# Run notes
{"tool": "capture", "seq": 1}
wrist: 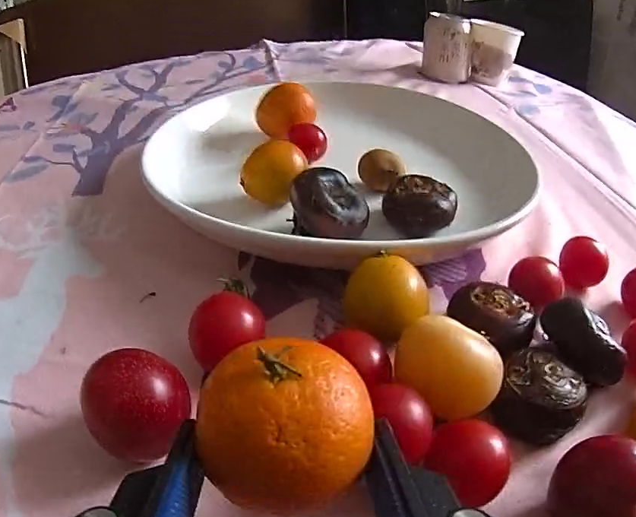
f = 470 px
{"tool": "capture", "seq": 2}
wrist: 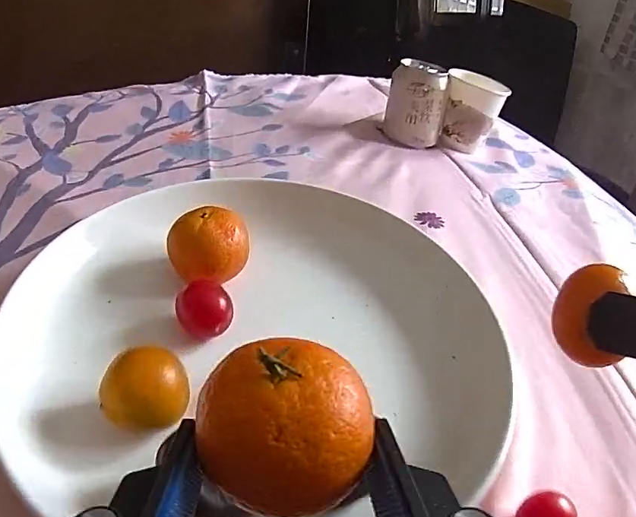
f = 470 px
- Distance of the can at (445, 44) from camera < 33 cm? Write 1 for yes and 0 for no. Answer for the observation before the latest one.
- 0
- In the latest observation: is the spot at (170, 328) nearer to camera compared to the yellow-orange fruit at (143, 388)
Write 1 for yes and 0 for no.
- 0
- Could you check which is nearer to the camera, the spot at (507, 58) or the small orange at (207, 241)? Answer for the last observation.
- The small orange at (207, 241).
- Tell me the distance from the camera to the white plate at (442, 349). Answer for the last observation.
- About 24.6 cm.
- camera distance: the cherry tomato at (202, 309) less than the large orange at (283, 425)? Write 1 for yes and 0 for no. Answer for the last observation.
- 0
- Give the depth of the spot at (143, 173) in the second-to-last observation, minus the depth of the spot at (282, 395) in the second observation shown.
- 15.4 cm.
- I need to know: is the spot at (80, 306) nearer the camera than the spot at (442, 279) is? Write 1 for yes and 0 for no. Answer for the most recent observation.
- 1
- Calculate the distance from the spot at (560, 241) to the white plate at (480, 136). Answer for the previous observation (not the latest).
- About 10.7 cm.
